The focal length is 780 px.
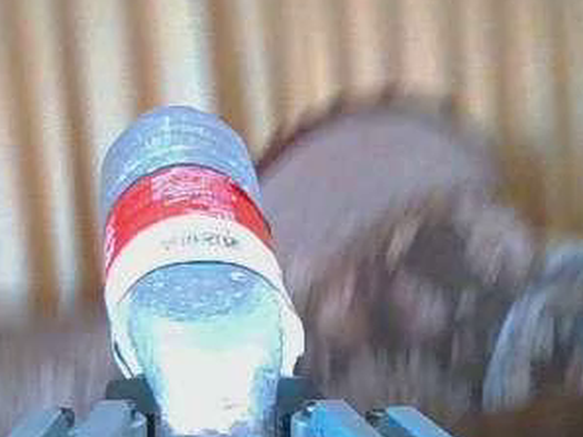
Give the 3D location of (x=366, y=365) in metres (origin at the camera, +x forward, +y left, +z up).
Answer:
(1.263, -0.115, -0.234)

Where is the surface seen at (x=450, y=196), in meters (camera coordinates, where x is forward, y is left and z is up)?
(1.375, -0.266, 0.037)

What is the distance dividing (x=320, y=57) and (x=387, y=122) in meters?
0.51

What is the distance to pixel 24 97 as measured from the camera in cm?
175.0

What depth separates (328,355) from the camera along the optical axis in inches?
50.44

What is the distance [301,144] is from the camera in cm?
153.1

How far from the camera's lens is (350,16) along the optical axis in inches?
79.01

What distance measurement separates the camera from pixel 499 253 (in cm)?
131.7

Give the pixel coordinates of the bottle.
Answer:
(189, 255)

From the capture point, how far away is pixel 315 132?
1.54 m

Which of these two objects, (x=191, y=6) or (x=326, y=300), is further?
(x=191, y=6)

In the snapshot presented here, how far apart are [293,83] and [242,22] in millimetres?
199

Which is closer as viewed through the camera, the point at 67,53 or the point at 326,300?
the point at 326,300

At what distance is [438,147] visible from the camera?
1526 millimetres

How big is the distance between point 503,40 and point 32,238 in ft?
4.34

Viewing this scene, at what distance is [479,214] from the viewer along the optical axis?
1.35m

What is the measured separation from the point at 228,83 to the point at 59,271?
61.6 centimetres
